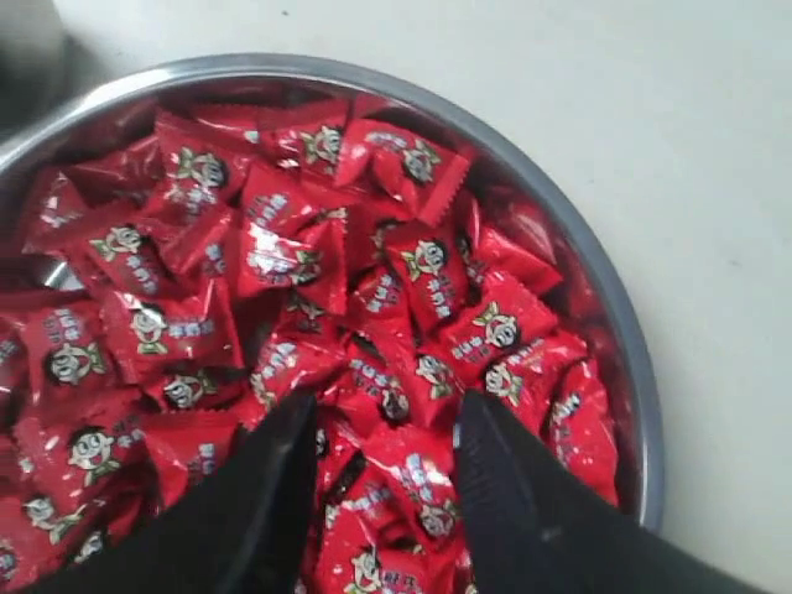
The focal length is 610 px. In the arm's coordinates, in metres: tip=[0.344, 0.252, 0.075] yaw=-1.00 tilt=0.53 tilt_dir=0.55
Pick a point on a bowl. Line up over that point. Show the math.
Bowl: pixel (111, 116)
Where the gripper would land: (384, 411)
Offset right in the image ≈ -0.088 m
Offset up in the image ≈ 0.091 m
Image right, in the arm's axes = (cos(yaw), sin(yaw)) = (cos(-1.00), sin(-1.00)) = (0.540, -0.841)
Image up, in the arm's axes = (-sin(yaw), cos(yaw)) = (0.841, 0.540)
Move = offset right × image right + offset up × image up = -0.088 × (0.540, -0.841) + 0.091 × (0.841, 0.540) = (0.029, 0.123) m
Target = tip + move = (0.344, 0.252) + (0.029, 0.123) = (0.373, 0.375) m
Length of the move = √(0.029² + 0.123²) = 0.126 m
Lined up already (within 0.02 m)? 0.126 ≥ 0.02, so no
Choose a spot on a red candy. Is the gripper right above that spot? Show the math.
Red candy: pixel (510, 316)
Where the gripper would land: (384, 411)
Offset right in the image ≈ 0.041 m
Offset up in the image ≈ 0.031 m
Image right, in the arm's axes = (cos(yaw), sin(yaw)) = (cos(-1.00), sin(-1.00)) = (0.540, -0.841)
Image up, in the arm's axes = (-sin(yaw), cos(yaw)) = (0.841, 0.540)
Move = offset right × image right + offset up × image up = 0.041 × (0.540, -0.841) + 0.031 × (0.841, 0.540) = (0.048, -0.018) m
Target = tip + move = (0.344, 0.252) + (0.048, -0.018) = (0.392, 0.234) m
Length of the move = √(0.048² + (-0.018)²) = 0.051 m
Lined up (within 0.02 m)? 0.051 ≥ 0.02, so no
